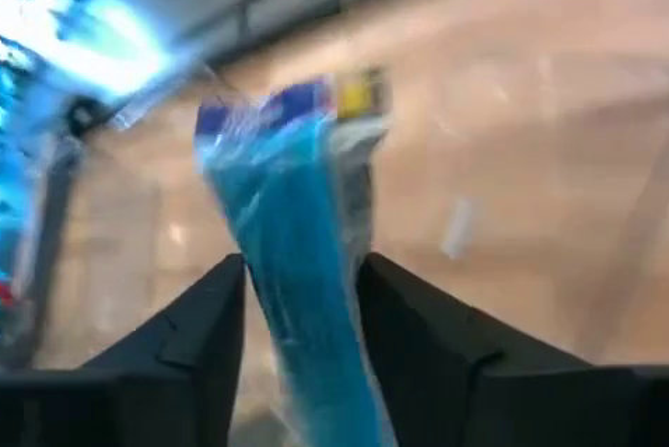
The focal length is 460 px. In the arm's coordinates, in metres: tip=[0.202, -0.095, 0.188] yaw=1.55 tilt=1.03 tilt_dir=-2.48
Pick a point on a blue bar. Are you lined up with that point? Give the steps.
Blue bar: at (291, 251)
Where the gripper would land if it went straight down: (312, 279)
Gap right in the picture ≈ 0.009 m (as if seen from straight overhead; perspective puts the point's pixel left of the landing spot)
Gap up in the picture ≈ 0.002 m
Picture right, in the arm's axes = (cos(yaw), sin(yaw)) = (cos(1.55), sin(1.55)) = (0.021, 1.000)
Picture up, in the arm's axes = (-sin(yaw), cos(yaw)) = (-1.000, 0.021)
Move = gap right × picture right + gap up × picture up = 0.009 × (0.021, 1.000) + 0.002 × (-1.000, 0.021) = (-0.002, 0.009) m
New position = tip + move = (0.202, -0.095) + (-0.002, 0.009) = (0.200, -0.086) m
Length of the move = √((-0.002)² + 0.009²) = 0.009 m
Lined up (within 0.02 m)? 0.009 < 0.02, so yes
